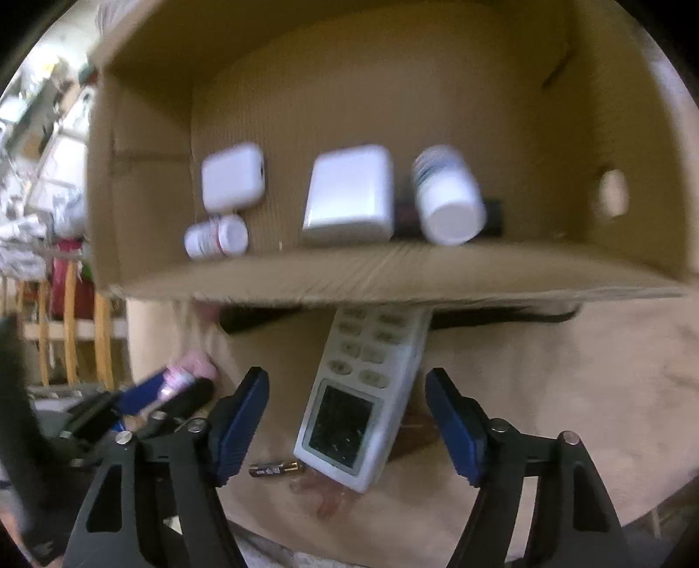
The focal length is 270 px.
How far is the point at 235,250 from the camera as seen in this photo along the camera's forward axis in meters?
0.172

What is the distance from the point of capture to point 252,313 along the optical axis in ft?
0.534

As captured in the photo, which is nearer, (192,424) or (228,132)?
(192,424)

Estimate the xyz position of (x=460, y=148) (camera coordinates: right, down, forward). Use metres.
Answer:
(0.061, -0.084, 0.120)

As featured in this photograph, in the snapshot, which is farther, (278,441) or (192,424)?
(278,441)

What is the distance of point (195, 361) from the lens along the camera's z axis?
181 millimetres

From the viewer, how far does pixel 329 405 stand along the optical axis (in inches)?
4.80

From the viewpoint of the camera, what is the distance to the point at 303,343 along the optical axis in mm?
157

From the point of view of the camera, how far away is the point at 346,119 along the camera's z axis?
135 millimetres

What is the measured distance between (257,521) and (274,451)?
8.7 cm

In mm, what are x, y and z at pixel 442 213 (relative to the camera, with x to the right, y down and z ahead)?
(37, -35, 96)

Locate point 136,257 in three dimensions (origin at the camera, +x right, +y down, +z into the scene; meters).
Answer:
(-0.154, -0.033, 0.149)

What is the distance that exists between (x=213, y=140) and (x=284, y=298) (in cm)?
19.2

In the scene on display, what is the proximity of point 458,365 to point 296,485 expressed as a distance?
5.15 inches

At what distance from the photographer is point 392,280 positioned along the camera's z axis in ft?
0.232

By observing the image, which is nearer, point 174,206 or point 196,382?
point 196,382

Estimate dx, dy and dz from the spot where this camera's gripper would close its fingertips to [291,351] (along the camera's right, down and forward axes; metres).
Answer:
(-0.036, -0.007, 0.030)

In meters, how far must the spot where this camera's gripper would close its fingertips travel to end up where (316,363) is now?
0.031

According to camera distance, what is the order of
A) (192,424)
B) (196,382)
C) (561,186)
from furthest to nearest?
1. (196,382)
2. (561,186)
3. (192,424)

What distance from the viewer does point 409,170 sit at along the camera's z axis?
13.3 cm

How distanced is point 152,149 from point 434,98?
207mm

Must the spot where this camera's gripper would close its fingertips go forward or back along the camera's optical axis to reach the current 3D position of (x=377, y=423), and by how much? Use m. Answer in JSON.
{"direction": "back", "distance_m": 0.021}

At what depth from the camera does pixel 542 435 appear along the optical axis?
104mm

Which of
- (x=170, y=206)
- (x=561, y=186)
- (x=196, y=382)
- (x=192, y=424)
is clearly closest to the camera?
(x=192, y=424)

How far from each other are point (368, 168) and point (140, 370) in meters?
0.302

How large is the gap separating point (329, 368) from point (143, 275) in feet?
0.506

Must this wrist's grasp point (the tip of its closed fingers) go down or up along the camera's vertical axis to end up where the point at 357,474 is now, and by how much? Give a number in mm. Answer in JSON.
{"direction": "down", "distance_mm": 41}
